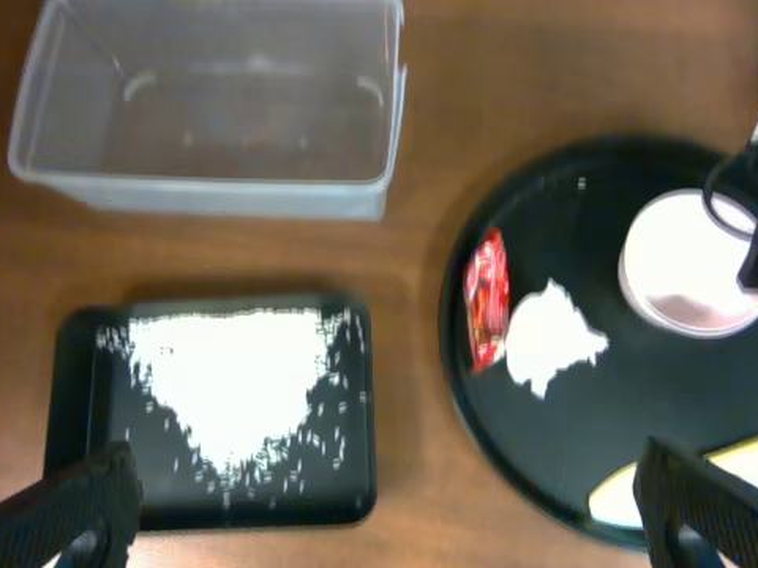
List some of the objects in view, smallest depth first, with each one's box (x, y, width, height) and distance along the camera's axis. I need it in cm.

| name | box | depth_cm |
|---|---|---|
| black rectangular tray | [44, 295, 332, 235] | 43.2 |
| red candy wrapper | [464, 229, 46, 143] | 43.3 |
| clear plastic bin | [8, 0, 398, 219] | 51.8 |

